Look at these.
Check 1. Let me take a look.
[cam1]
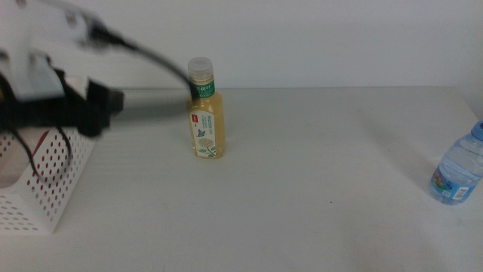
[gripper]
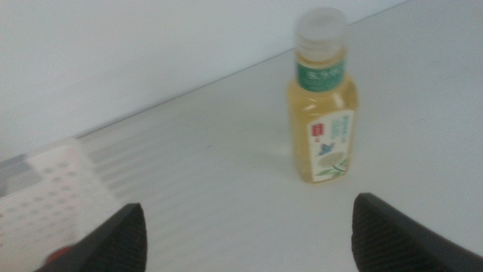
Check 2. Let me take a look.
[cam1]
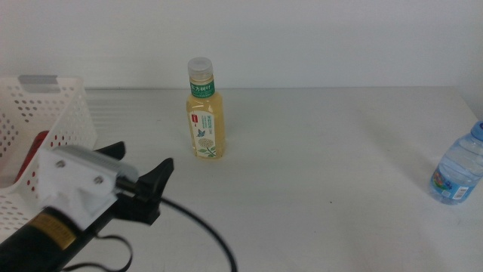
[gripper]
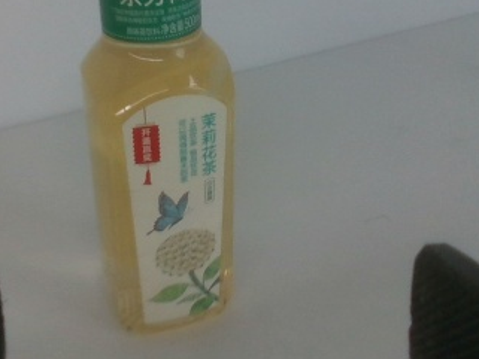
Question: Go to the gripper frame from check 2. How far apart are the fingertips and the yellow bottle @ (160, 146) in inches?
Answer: 6.3 inches

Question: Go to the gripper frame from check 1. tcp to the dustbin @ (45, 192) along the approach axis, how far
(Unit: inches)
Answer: 8.9 inches

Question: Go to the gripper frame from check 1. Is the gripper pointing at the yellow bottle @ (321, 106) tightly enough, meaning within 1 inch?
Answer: no

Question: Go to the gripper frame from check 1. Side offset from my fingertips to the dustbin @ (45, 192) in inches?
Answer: 8.5 inches to the left

